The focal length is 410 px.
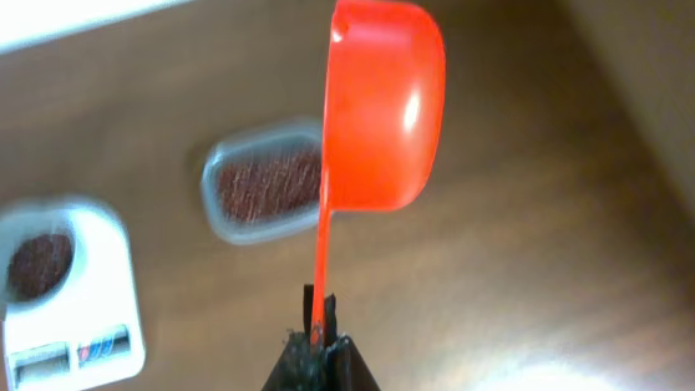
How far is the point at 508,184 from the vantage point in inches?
21.51

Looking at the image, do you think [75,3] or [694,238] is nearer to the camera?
[694,238]

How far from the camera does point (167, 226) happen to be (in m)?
0.52

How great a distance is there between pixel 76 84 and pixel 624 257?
2.603 feet

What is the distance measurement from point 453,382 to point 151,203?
443 millimetres

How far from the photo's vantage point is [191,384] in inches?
18.19

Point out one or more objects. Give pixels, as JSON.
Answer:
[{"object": "scoop", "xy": [381, 107]}]

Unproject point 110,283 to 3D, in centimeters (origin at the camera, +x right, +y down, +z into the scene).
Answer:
(-28.7, 10.6, 47.0)

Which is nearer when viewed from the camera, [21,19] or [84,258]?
[84,258]

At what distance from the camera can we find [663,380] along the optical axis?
477 millimetres

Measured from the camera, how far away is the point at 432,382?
0.47m

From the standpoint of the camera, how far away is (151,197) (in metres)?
0.53

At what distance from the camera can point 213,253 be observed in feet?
1.67

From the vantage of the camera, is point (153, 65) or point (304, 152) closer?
point (304, 152)

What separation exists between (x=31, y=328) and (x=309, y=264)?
339mm

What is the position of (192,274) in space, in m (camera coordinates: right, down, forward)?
(-0.197, 0.100, 0.501)

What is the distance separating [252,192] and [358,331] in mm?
211

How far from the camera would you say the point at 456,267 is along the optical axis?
0.51 m
